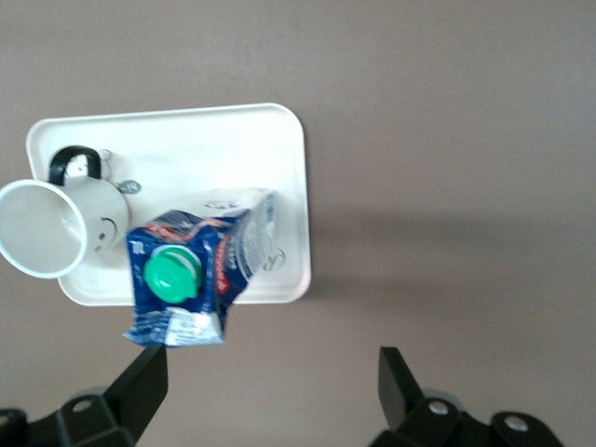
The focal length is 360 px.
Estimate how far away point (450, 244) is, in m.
0.40
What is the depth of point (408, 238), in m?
0.40
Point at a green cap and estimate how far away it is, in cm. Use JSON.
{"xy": [172, 269], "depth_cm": 21.1}
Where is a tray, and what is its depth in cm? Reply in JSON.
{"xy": [170, 155], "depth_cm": 39.9}
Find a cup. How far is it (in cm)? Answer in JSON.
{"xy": [59, 223], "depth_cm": 40.7}
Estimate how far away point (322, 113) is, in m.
0.38
